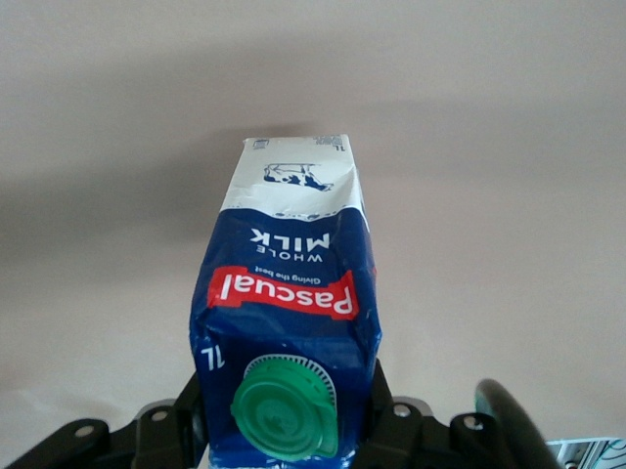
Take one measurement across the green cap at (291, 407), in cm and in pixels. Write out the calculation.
Physical size: about 3.3 cm
Edge pixels: (233, 414), (333, 403)
Size in the image = sqrt((333 - 233)^2 + (414 - 403)^2) = 101 px
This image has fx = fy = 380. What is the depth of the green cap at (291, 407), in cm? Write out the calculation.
Depth = focal length * physical size / size in the image = 380 * 3.3 / 101 = 12.4 cm
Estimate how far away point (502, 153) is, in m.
0.398
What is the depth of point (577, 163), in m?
0.404
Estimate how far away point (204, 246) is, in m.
0.460
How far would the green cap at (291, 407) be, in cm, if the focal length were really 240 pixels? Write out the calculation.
Depth = focal length * physical size / size in the image = 240 * 3.3 / 101 = 7.8 cm
